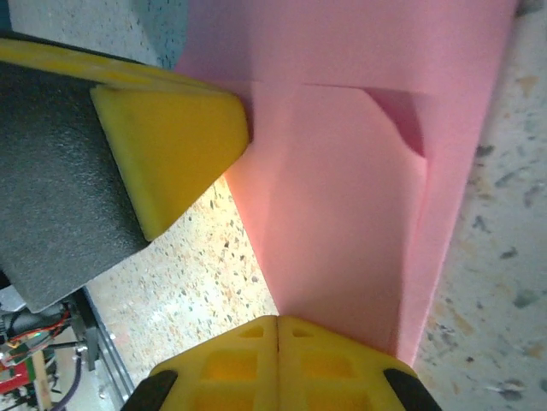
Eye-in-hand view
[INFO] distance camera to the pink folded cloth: 7 centimetres
